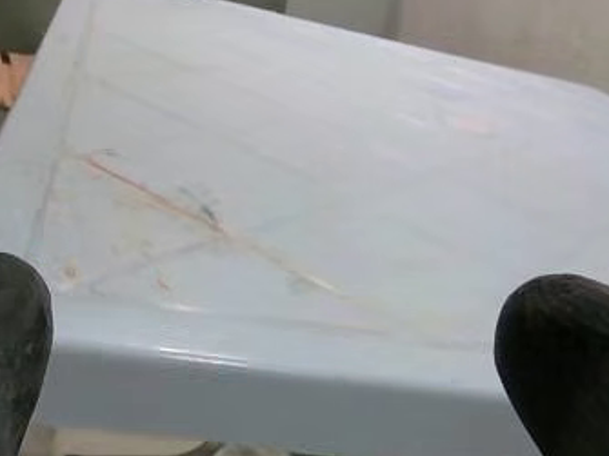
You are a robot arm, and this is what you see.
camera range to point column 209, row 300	31.0 centimeters.
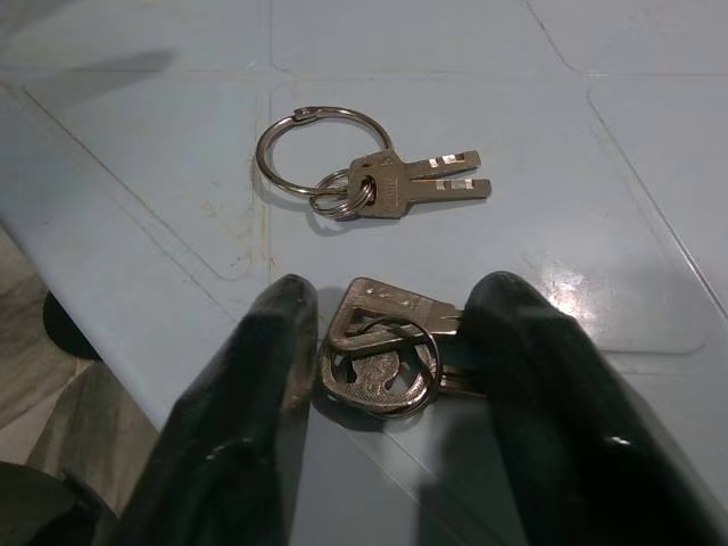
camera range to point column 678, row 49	16.7 centimeters.
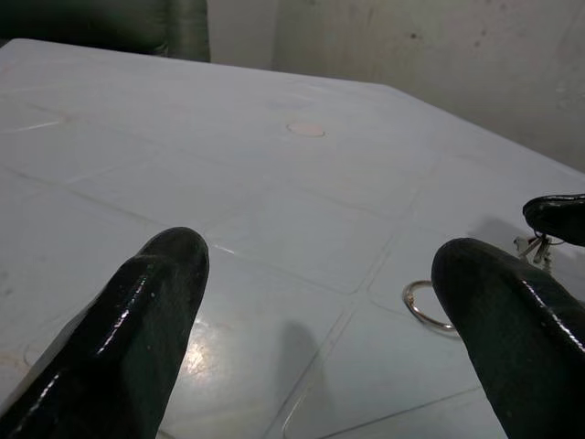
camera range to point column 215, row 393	15.3 centimeters.
